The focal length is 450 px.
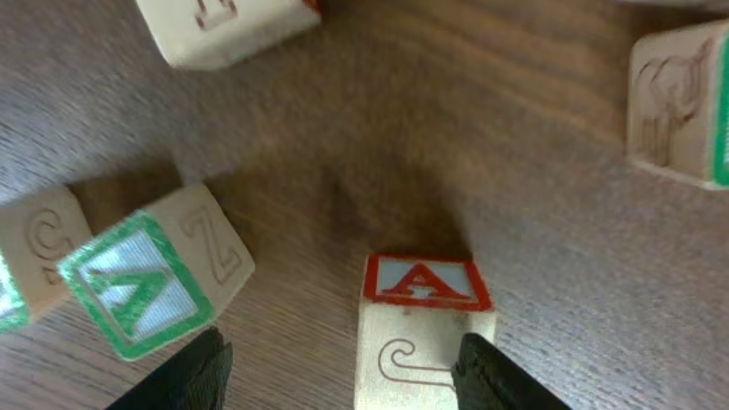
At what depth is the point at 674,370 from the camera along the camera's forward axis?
13.2 cm

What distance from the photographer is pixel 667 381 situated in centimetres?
13.3

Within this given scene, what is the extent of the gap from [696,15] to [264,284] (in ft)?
0.426

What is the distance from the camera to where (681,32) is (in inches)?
3.65

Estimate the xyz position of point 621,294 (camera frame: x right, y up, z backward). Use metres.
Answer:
(0.070, -0.024, -0.127)

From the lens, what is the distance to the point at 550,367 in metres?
0.134

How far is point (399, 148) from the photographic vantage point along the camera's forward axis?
4.72 inches

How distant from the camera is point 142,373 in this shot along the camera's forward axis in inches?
5.71

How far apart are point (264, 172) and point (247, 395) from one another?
0.074 metres

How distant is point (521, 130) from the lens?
0.117m

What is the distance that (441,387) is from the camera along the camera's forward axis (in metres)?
0.103

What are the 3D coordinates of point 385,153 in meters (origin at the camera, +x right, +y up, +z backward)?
(0.006, 0.014, -0.120)

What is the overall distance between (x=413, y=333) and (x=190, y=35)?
77mm

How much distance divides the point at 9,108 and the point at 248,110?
73mm

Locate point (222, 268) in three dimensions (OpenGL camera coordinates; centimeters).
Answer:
(-3.6, -1.6, -11.4)

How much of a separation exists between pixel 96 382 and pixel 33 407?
2.8 centimetres

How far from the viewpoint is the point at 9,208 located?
10.8cm

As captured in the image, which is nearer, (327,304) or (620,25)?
(620,25)

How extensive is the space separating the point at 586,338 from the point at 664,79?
73 mm

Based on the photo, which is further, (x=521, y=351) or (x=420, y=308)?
(x=521, y=351)

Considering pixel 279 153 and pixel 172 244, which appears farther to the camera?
pixel 279 153
